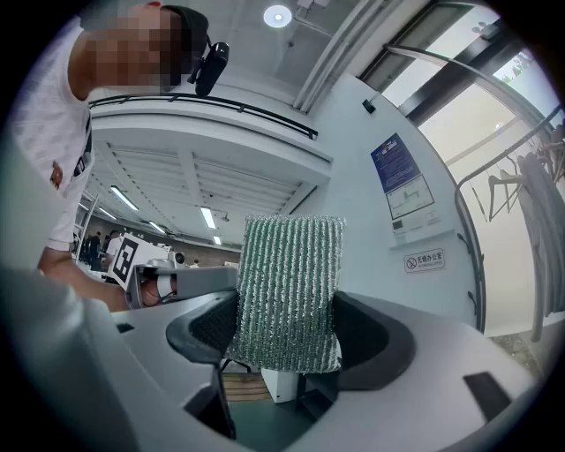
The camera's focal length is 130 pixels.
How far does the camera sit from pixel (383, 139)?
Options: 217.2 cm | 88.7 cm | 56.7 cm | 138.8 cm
88.7 cm
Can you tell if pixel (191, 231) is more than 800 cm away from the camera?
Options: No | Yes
No
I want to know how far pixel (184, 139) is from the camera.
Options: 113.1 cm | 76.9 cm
113.1 cm
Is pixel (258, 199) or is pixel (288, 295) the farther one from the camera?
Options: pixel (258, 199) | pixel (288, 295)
pixel (258, 199)
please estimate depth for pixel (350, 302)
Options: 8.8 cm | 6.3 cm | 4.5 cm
6.3 cm
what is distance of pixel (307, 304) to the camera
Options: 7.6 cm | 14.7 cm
7.6 cm
